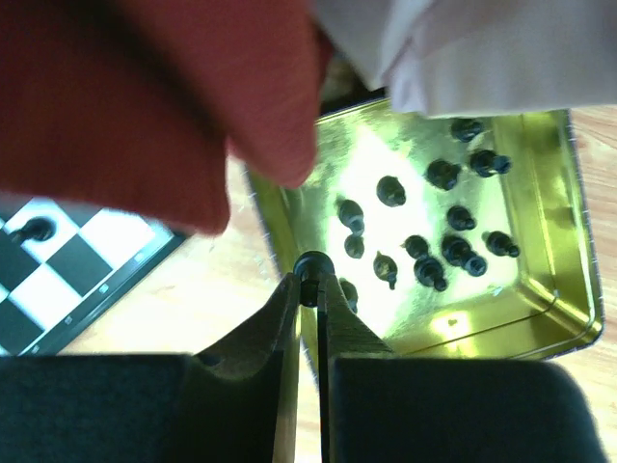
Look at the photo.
Query: Next, the distance between the point at (362, 394) and the point at (381, 350). (in mm) Digits only.
Result: 50
Query: In terms of distance to the camera, which is greater: the point at (362, 394) or the point at (392, 276)?
Result: point at (392, 276)
Query: Along the camera's viewing axis, how much farther is the point at (334, 221) than the point at (381, 350), in mm? Digits only.
Result: 191
Query: Is the point at (368, 185) at less than 600 millimeters from the camera? Answer yes or no.
Result: yes
Query: distance from camera to the point at (453, 350), in mm? Digits only.
Result: 280
Query: What is the distance between the point at (453, 350) and the point at (415, 283), measured point to point, in mm? Digits only.
Result: 54
Query: Estimate depth: the point at (415, 283). (in mm) Digits only.
Result: 279
